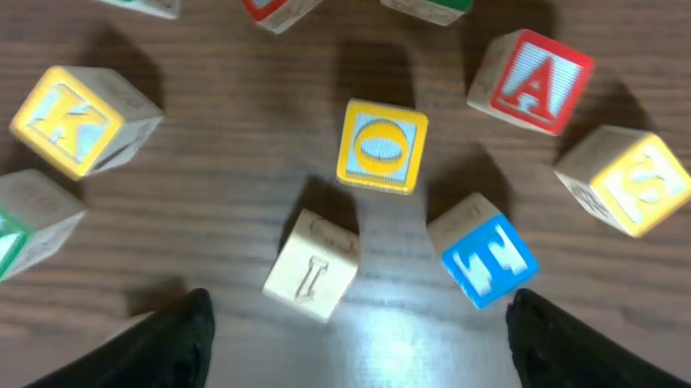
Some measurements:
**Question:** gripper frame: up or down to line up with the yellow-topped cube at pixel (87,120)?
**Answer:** up

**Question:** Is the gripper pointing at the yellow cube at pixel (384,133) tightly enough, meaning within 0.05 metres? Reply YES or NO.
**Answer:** YES

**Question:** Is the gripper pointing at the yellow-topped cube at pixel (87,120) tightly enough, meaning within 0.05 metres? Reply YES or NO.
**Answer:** NO

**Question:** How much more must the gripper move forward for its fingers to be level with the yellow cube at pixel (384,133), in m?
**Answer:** 0.059

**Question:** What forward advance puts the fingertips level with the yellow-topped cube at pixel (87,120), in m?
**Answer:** 0.060

